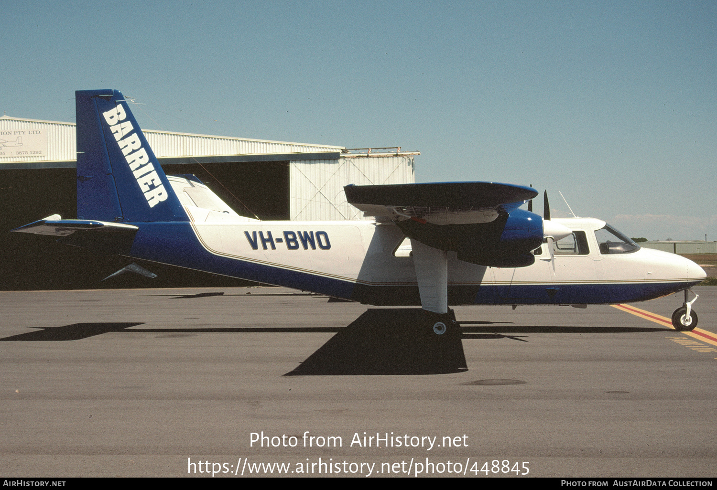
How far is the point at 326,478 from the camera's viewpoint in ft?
13.0

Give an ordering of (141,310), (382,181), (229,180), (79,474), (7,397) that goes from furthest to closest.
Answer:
(229,180), (382,181), (141,310), (7,397), (79,474)

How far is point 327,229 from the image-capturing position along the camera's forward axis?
36.0 feet

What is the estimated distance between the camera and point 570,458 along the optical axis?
4.24m

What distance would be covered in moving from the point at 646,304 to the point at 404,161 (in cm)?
1313

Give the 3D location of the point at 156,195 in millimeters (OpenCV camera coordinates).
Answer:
(-4440, -1085, 11320)

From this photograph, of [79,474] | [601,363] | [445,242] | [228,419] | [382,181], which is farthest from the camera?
[382,181]

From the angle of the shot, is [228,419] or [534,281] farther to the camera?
[534,281]

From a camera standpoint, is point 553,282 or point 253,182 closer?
point 553,282

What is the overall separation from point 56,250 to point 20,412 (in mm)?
37066

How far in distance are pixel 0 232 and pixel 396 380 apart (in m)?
39.5

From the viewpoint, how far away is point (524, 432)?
4.89 metres

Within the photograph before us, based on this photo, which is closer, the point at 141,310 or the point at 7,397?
the point at 7,397

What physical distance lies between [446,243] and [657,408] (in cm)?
483

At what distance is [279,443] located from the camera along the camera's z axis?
15.4ft

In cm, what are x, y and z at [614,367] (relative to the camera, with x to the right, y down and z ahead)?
(378, 182, 762)

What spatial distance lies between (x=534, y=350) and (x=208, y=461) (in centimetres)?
637

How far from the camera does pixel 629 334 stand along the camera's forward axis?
419 inches

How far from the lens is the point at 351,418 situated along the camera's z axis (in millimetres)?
5395

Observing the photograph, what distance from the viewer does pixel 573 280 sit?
10.7 metres

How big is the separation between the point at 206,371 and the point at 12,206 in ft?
115

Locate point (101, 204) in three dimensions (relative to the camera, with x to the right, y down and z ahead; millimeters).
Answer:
(-5632, -896, 11312)

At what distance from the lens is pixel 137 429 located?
5086 mm
